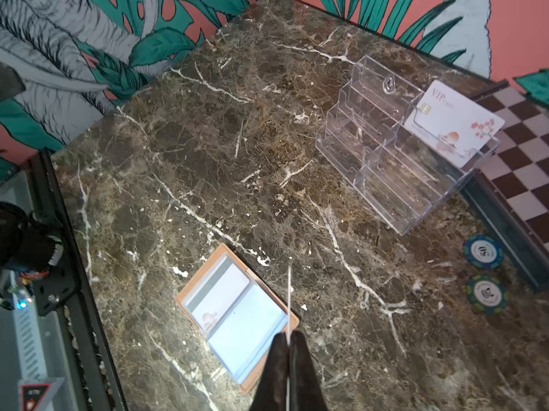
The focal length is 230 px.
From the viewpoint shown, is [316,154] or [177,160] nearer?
[316,154]

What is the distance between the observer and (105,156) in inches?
21.16

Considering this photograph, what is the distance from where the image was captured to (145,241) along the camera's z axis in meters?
0.413

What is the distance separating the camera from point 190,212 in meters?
0.414

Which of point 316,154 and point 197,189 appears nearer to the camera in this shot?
point 316,154

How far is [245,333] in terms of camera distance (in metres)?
0.296

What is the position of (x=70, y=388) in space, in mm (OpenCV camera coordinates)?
(-291, 246, 336)

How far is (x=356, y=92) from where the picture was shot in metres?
0.339

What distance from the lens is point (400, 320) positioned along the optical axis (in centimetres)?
26.7

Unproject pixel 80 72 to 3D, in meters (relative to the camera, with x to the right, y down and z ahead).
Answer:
(-0.447, -0.287, 0.568)

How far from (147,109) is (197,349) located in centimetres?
51.3

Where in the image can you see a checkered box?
[547, 185]

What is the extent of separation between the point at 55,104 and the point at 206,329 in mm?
622

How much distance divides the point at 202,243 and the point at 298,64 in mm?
400

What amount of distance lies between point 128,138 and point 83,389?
0.444 m

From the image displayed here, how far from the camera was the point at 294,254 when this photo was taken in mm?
334

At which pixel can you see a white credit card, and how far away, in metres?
[217, 297], 0.330 metres

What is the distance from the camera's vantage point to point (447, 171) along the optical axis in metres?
0.265
